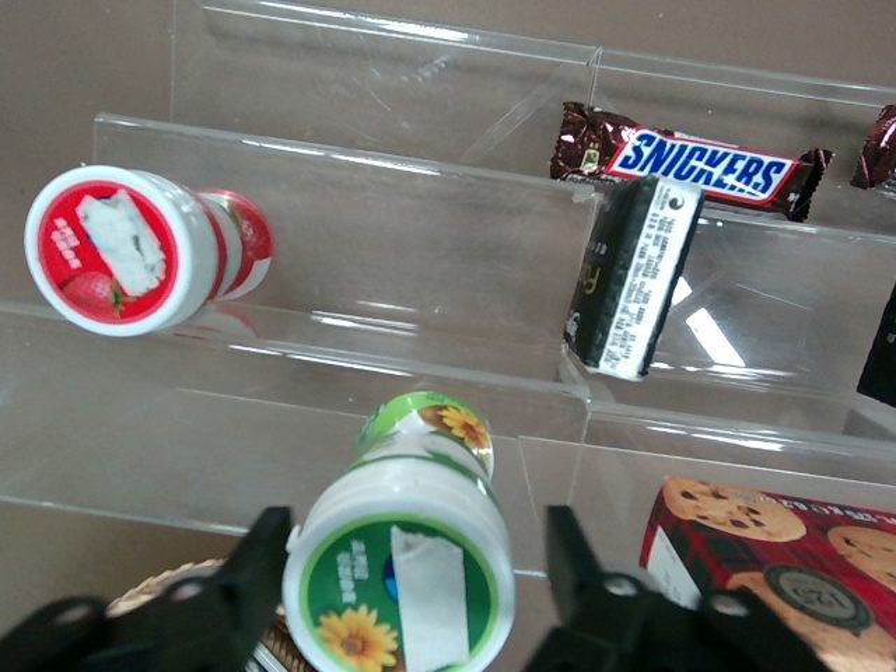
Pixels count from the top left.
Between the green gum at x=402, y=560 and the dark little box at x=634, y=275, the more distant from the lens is the dark little box.
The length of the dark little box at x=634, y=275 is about 74 millimeters.
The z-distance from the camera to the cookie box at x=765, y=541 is 166 millimeters.
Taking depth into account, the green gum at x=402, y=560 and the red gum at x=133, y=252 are 130 millimeters apart.
